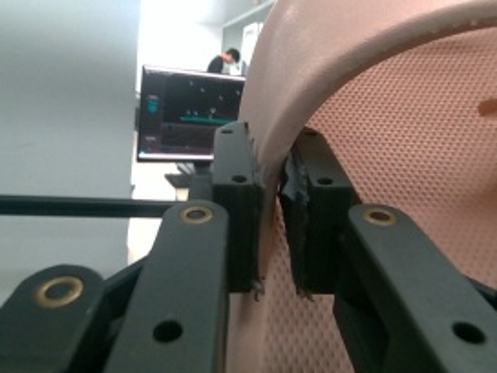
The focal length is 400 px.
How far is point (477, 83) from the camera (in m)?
0.19
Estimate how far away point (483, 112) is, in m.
0.19
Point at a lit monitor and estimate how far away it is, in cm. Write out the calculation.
Location: (185, 116)
Edges: (185, 160), (193, 72)
Size in the image = √((193 - 185)² + (160 - 72)²) = 88 px
Actual size ≈ 33.9 cm
Depth = focal length · actual size / size in the image = 400 · 33.9 / 88 = 154.1 cm
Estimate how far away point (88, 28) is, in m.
1.36
